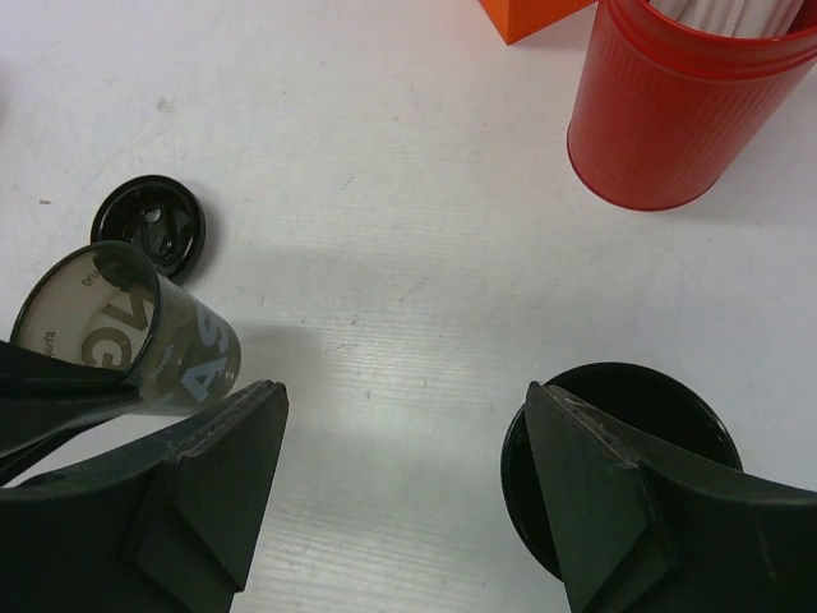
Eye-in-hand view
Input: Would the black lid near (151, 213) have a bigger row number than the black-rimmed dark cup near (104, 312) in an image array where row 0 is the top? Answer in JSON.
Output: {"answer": "no"}
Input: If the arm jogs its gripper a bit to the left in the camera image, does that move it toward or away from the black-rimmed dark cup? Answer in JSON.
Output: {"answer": "toward"}
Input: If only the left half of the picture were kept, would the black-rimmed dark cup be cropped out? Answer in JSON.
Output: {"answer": "no"}
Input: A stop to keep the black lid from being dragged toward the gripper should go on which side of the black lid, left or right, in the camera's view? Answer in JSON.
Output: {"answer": "right"}
